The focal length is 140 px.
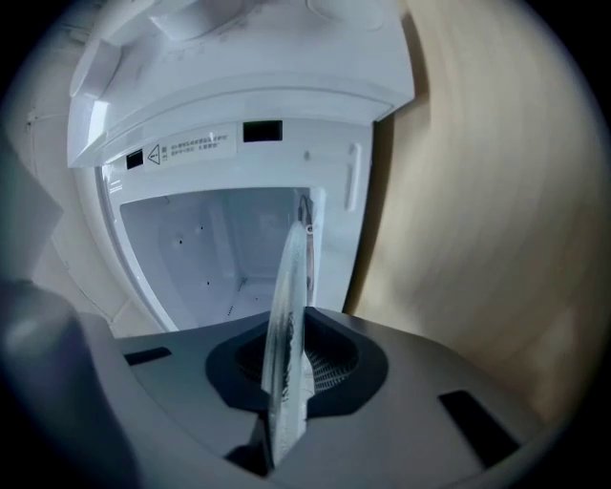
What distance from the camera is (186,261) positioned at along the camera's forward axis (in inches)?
7.89

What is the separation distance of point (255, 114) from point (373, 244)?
0.401 ft

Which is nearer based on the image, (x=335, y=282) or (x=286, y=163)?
(x=286, y=163)

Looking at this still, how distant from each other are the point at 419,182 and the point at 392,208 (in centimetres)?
2.6

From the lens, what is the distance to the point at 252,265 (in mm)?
397

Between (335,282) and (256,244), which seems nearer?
(335,282)

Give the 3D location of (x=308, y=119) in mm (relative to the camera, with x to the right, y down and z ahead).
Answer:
(2, -71, 69)

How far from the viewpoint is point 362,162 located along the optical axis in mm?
84

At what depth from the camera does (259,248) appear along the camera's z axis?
379mm

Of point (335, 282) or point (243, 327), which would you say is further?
point (335, 282)

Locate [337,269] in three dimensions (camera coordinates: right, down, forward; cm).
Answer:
(2.6, 2.3, 11.8)

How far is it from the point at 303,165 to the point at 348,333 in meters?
0.099

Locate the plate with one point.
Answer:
[288,316]

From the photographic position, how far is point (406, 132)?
0.208ft

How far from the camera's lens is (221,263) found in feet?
1.054

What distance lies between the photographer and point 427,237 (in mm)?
62

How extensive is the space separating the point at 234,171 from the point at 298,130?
1.78 inches

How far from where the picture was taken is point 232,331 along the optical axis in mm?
66
